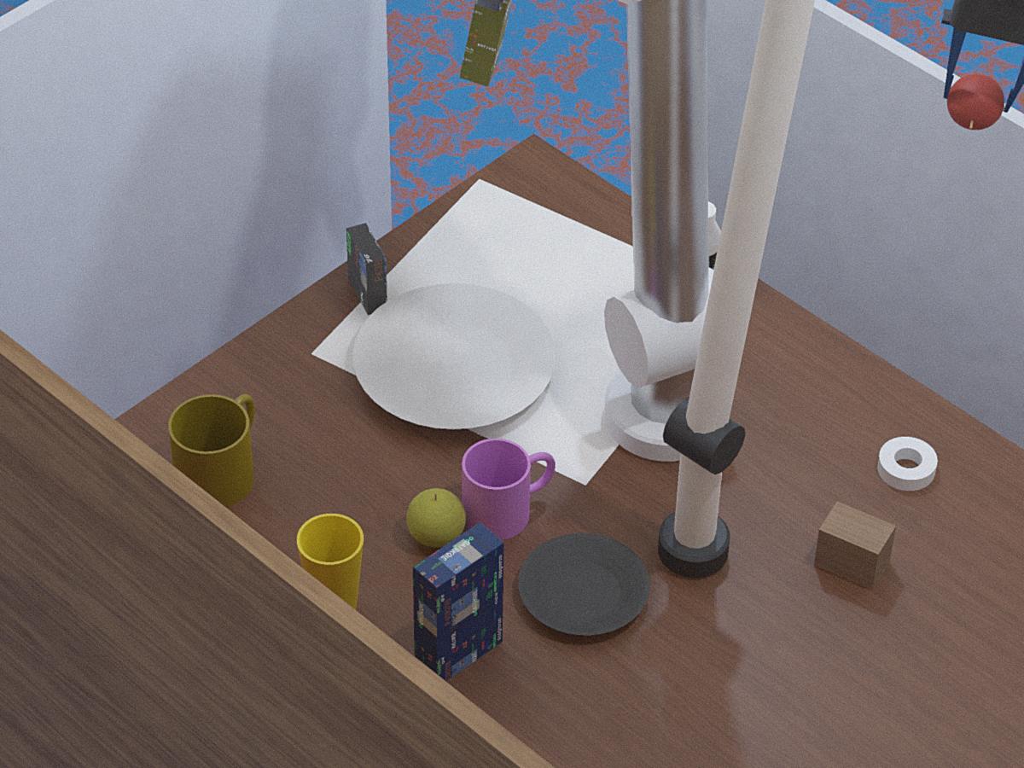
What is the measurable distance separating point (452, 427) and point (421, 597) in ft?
1.165

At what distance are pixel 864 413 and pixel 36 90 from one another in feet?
3.407

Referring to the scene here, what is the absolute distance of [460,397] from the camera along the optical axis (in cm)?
320.9

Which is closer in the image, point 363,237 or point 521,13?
point 363,237

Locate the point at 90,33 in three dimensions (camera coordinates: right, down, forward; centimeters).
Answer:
(-49.6, -41.2, 323.7)

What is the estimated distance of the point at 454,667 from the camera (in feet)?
9.594

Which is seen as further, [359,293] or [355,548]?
[359,293]

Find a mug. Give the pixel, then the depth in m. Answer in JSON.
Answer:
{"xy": [500, 485], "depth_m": 3.107}

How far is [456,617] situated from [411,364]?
466 millimetres

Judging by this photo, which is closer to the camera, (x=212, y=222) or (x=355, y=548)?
(x=355, y=548)

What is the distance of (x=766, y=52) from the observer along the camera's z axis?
2.579 metres

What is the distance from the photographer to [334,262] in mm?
3875

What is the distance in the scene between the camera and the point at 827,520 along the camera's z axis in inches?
118.55

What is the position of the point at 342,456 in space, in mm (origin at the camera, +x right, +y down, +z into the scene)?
(-194, 83, 3148)

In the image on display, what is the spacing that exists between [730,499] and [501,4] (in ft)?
2.118

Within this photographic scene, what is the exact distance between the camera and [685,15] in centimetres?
278.8

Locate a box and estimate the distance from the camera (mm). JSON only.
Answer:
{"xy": [366, 267], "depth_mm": 3246}

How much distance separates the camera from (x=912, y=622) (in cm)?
299.3

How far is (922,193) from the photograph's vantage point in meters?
3.409
